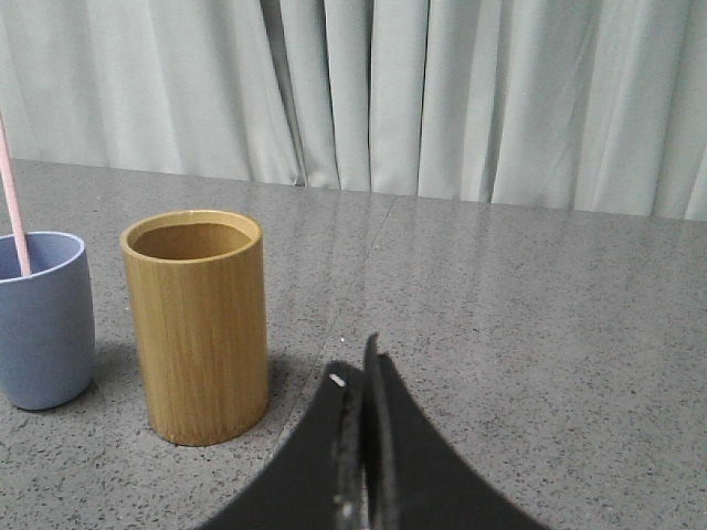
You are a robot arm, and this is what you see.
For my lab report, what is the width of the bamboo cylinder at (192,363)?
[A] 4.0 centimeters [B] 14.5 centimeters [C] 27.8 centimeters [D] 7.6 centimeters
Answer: [D] 7.6 centimeters
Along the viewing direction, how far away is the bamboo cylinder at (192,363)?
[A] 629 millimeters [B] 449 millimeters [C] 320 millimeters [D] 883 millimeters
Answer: [C] 320 millimeters
